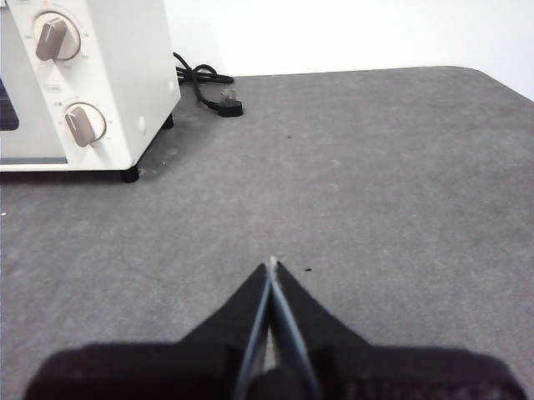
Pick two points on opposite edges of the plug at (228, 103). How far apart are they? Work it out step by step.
True span ≈ 3.5 cm
Endpoints: (218, 103), (241, 103)
Span in the image = 241 − 218 = 23 px
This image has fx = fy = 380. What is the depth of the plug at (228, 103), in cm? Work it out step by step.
Depth = focal length × true span ÷ span in the image = 380 × 3.5 ÷ 23 = 57.8 cm
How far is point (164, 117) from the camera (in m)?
0.474
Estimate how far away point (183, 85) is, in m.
0.688
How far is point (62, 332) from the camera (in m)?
0.251
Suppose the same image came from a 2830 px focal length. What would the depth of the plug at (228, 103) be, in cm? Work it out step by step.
Depth = focal length × true span ÷ span in the image = 2830 × 3.5 ÷ 23 = 430.7 cm
